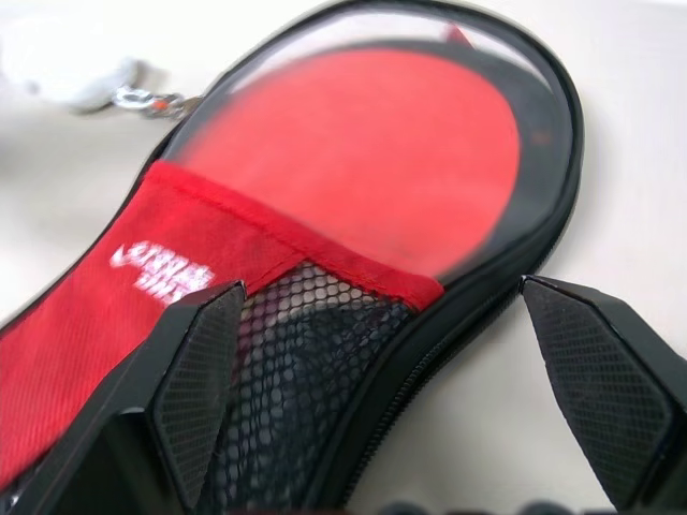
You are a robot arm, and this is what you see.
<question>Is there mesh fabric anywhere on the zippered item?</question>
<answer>Yes, part of its front pocket is black mesh.</answer>
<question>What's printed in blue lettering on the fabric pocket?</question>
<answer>The lettering is white, not blue.</answer>
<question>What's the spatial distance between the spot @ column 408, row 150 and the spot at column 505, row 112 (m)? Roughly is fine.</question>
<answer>0.05 m</answer>
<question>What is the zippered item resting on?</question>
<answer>A pale, whitish surface.</answer>
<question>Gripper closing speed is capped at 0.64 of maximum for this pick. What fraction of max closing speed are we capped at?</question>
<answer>Closing speed is capped at 0.64 of maximum.</answer>
